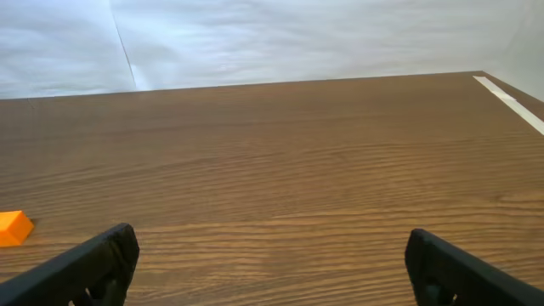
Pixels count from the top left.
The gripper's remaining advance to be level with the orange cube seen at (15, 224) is 5.7 in.
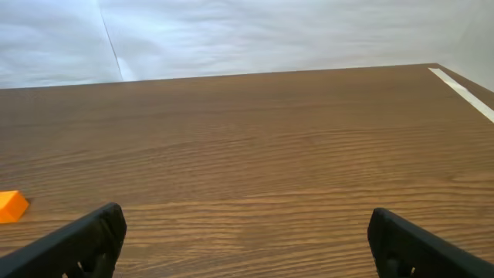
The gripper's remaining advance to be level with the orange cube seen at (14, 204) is 5.8 in.
